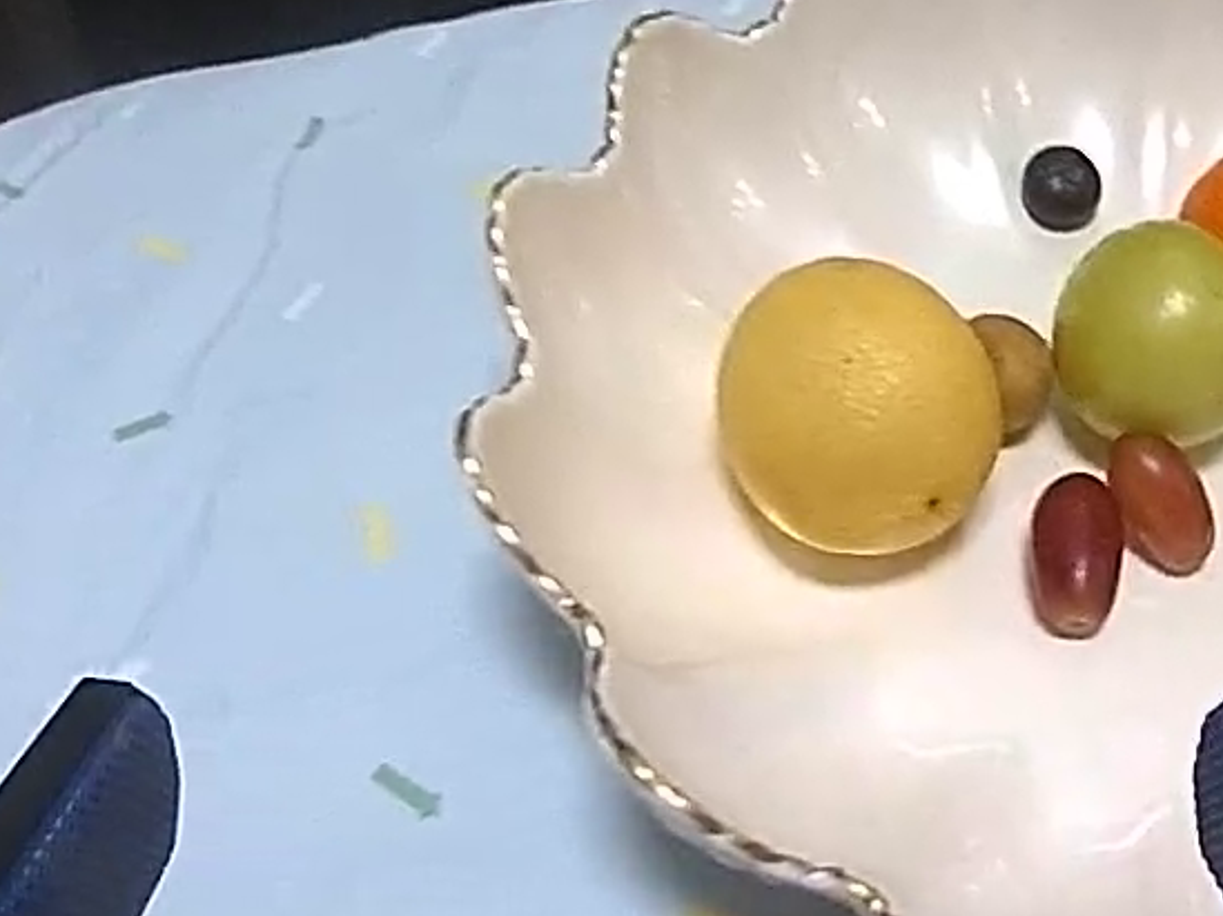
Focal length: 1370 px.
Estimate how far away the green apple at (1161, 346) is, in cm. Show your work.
True span ≈ 4.3 cm
Opposite edges: (1148, 431), (1182, 224)
Apparent span = √((1182 − 1148)² + (431 − 224)²) = 210 px
Distance = focal length × true span ÷ apparent span = 1370 × 4.3 ÷ 210 = 28.1 cm
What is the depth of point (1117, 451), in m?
0.269
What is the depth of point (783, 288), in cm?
26.4
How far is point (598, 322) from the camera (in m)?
0.274
